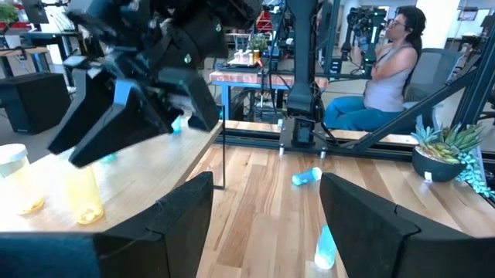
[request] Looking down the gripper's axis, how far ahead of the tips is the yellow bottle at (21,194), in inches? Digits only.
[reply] 4.0
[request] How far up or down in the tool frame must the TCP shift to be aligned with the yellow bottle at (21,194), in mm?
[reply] down: 69
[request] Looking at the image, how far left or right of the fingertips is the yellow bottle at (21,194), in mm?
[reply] left: 221
